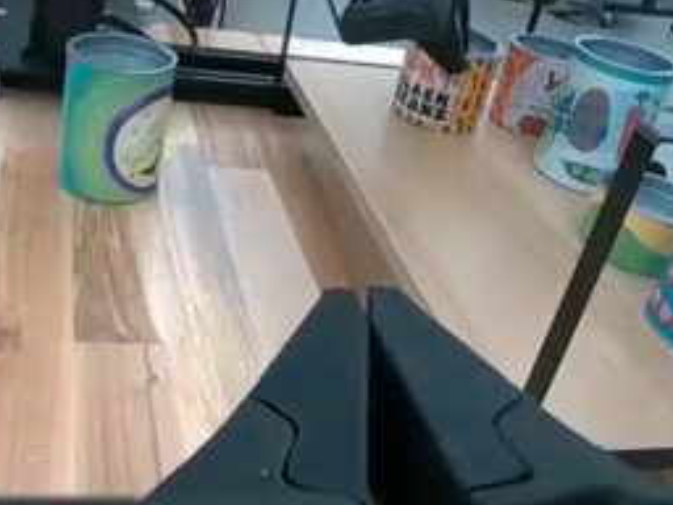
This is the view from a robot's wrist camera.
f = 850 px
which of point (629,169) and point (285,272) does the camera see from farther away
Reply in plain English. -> Point (285,272) is the more distant one.
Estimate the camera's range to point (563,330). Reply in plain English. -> It's 12 inches away.
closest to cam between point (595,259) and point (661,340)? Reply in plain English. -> Closer: point (595,259)
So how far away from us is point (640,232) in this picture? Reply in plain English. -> 19 inches.
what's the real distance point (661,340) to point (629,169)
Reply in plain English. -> ~7 inches
